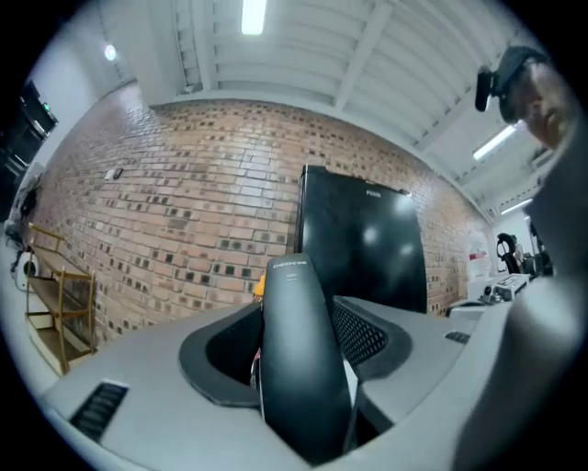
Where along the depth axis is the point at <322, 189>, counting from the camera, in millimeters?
Roughly 346 millimeters.
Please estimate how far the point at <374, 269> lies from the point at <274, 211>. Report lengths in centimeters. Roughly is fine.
Roughly 56 centimeters in a straight line.
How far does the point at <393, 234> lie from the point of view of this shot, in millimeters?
Somewhere near 338 millimeters.
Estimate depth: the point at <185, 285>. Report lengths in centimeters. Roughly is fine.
Approximately 52 centimeters.
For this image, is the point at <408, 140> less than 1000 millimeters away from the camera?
No
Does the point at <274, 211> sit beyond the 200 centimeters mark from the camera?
No
